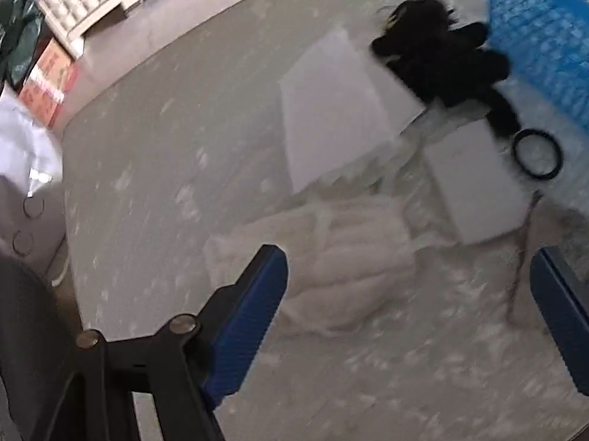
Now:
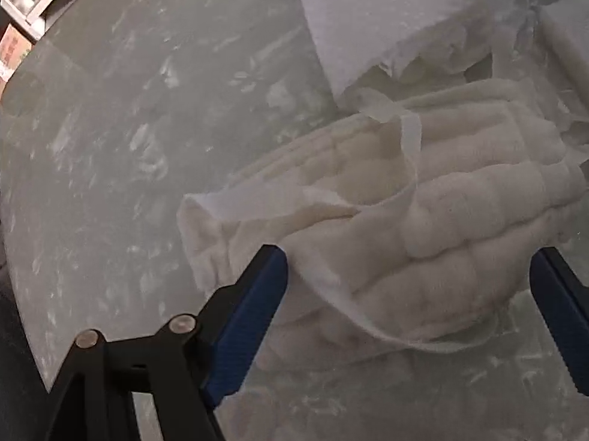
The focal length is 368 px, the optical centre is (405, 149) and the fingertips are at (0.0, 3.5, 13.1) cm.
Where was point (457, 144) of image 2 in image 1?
[348, 230]
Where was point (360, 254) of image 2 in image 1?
[294, 278]
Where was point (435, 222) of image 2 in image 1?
[326, 268]
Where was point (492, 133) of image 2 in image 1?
[366, 227]
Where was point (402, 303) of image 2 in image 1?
[311, 305]
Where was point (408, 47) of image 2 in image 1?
[334, 173]
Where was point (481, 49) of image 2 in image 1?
[377, 175]
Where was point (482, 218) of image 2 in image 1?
[348, 270]
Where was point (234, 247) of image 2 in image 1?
[234, 266]
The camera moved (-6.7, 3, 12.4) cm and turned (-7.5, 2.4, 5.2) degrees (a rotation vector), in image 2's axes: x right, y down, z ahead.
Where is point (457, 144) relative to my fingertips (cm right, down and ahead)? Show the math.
Same point in image 1: (348, 230)
Lens distortion: small
Without the rotation = (348, 230) rotated by (7.5, -2.4, -5.2) degrees = (339, 186)
Parallax in x = 339 - 457 = -118 px
Pixels from centre = 339 - 405 = -66 px
Depth = (focal length × move right - pixels from centre × move ahead) / parallax = (368 × (-6.7) - (-66) × 12.4) / (-118) = (-2465.6 - (-818.4)) / (-118) = -1647.2 / (-118) = 14.0 cm
Right of the camera = (x - centre x) × depth / focal length = (457 - 405) × 14.0 / 368 = 2.0 cm
Down from the camera = (y - centre y) × depth / focal length = (144 - 149) × 14.0 / 368 = -0.2 cm
Offset = (right, down, depth) - fingertips = (2.0, -0.2, 14.0) - (0.0, 3.5, 13.1) = (2.0, -3.7, 0.9) cm
Between the fingers? no
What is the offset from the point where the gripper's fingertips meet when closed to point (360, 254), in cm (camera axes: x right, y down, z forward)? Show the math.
Same point in image 1: (294, 278)
Lens distortion: too large to triangulate
Depth ≈ 11.6 cm
Right of the camera = (x - centre x) × depth / focal length = (360 - 405) × 11.6 / 368 = -1.4 cm
Down from the camera = (y - centre y) × depth / focal length = (254 - 149) × 11.6 / 368 = 3.3 cm
Offset = (right, down, depth) - fingertips = (-1.4, 3.3, 11.6) - (0.0, 3.5, 13.1) = (-1.4, -0.2, -1.5) cm
Between the fingers? yes
